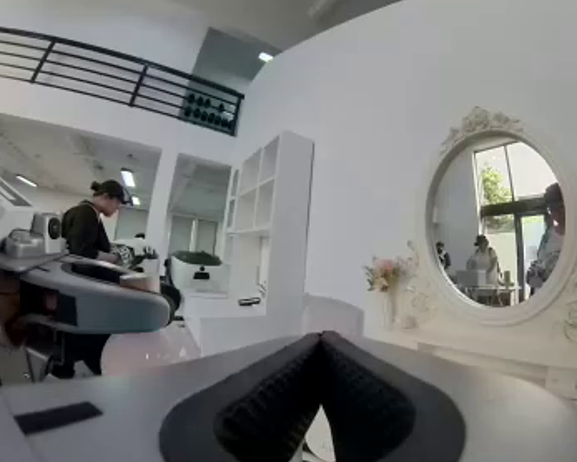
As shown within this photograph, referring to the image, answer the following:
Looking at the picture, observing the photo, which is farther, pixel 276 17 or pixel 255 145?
pixel 276 17

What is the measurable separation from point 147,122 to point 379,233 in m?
3.574

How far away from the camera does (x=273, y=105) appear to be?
2.545 metres

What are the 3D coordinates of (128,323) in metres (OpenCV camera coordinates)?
(-0.107, 0.062, 0.154)

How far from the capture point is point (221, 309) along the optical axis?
1542 mm

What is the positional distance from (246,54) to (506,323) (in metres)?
5.512

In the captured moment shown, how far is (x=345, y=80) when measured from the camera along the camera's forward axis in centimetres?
144.6

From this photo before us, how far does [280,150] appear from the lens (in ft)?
5.100

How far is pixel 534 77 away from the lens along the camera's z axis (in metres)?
0.490

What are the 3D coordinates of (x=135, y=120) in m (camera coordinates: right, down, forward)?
(-2.186, -1.497, 3.108)

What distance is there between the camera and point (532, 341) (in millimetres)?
485

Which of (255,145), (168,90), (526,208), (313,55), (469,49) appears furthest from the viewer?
(168,90)

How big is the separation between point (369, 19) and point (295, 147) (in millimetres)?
1051

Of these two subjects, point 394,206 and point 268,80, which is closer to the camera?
point 394,206

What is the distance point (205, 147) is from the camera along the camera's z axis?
355.4cm

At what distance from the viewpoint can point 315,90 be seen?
1.784 meters

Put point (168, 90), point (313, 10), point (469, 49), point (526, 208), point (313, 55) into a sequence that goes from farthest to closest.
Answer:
point (313, 10), point (168, 90), point (313, 55), point (469, 49), point (526, 208)

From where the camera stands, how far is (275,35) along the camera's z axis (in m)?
4.062

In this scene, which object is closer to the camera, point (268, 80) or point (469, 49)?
point (469, 49)

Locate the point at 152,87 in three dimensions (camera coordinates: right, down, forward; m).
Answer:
(-2.069, -2.061, 3.186)

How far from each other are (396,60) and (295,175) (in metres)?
0.911

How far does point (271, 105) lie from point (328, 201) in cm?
174.2

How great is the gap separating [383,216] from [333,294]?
19.83 inches
